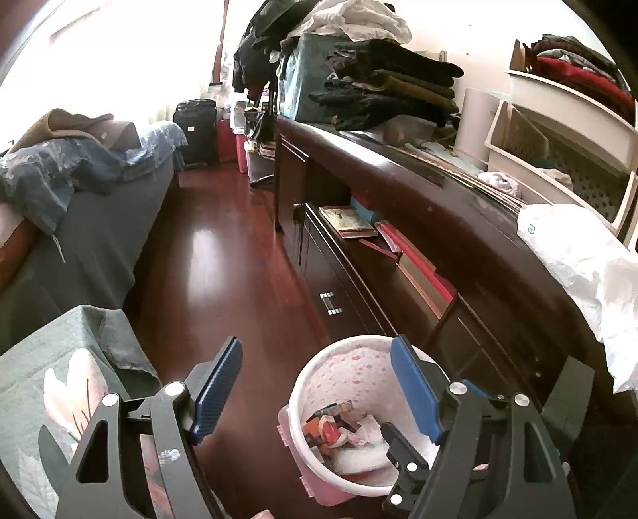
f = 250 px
> Determine the distance from the dark cabinet at <439, 224> to pixel <211, 111>. (in centimeters) Digits only.
255.8
> Depth to the black suitcase at <197, 132>, please. (in centimeters) Digits only.
191.6
> Tell me how far it is between pixel <328, 193> and the black suitcase at <197, 132>. (in centimeters) Digits only.
199.8
> Verify: the dark cabinet at <439, 224> has smaller depth from the camera than the bin at <343, 379>.
yep
